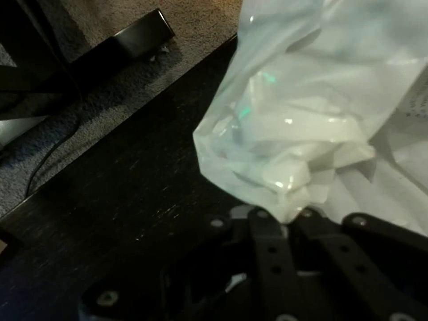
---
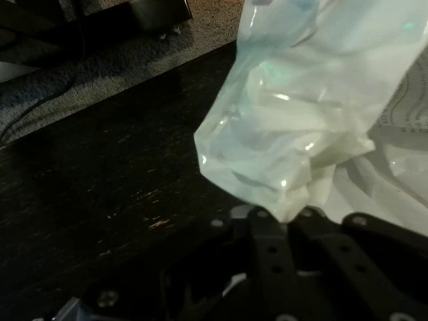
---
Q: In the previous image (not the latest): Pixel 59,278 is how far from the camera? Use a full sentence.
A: The camera sees pixel 59,278 at a depth of 553 mm.
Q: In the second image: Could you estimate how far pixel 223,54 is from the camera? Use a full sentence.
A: The picture puts pixel 223,54 at a depth of 466 mm.
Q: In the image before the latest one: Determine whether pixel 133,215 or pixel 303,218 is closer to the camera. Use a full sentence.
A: Of pixel 133,215 and pixel 303,218, the camera is closer to pixel 303,218.
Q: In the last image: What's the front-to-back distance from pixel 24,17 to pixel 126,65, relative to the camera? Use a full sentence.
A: With pixel 24,17 set to zero depth, pixel 126,65 sits at 328 mm.
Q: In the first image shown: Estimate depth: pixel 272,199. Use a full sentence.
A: From where the picture was taken, pixel 272,199 is about 136 mm away.
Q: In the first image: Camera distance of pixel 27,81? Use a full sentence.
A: Looking through the camera, pixel 27,81 is about 577 mm away.
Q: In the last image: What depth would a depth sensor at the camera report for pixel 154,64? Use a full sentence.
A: The picture puts pixel 154,64 at a depth of 875 mm.
